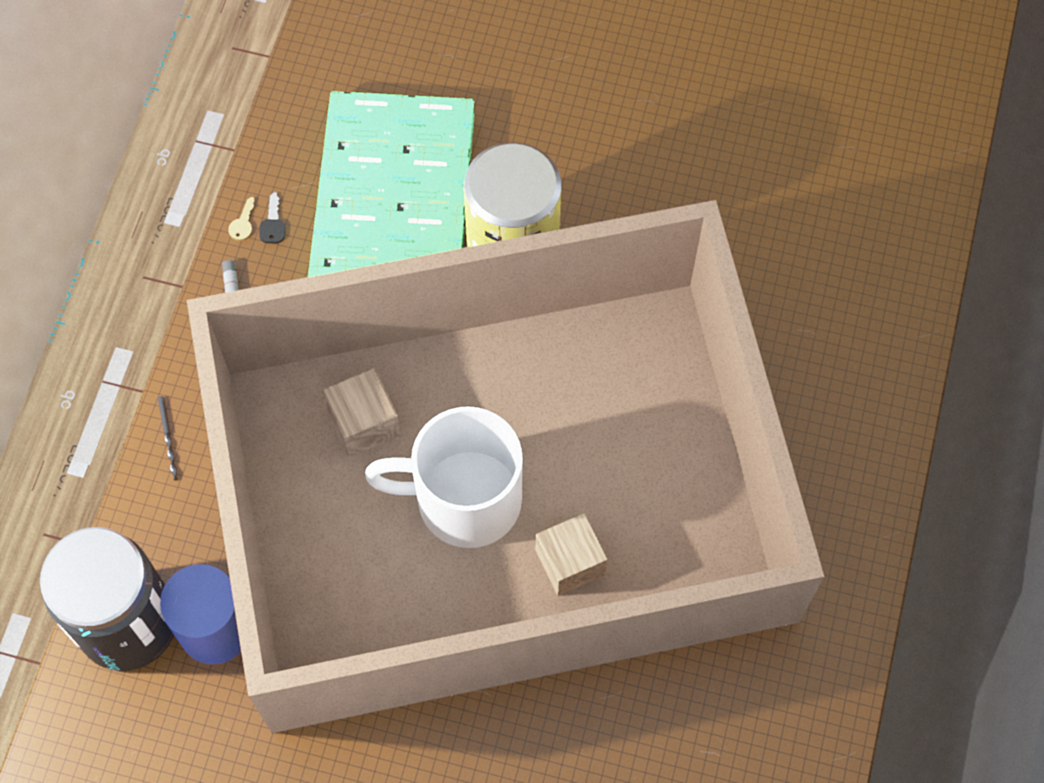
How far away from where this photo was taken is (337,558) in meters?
1.361

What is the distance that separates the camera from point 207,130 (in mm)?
2234

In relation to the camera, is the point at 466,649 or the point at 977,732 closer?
the point at 466,649

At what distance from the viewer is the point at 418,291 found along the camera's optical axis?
4.439 feet

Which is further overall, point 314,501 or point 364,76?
point 364,76

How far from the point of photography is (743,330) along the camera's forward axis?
1.305 m

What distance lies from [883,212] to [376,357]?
0.434 metres

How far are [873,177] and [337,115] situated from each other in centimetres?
44.9

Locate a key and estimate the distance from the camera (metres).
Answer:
(243, 224), 1.469 metres

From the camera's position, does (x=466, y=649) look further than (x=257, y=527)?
No

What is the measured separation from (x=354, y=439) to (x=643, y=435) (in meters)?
0.225

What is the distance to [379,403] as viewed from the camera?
1.362m

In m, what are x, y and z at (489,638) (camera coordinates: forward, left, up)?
(1.217, 0.022, -0.167)

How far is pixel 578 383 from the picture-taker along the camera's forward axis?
1.416 meters

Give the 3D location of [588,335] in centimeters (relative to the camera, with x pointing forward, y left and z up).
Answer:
(143.2, -5.3, 4.5)

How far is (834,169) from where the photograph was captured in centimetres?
149.3

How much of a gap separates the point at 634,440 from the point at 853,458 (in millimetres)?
170

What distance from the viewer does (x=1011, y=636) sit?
1284mm
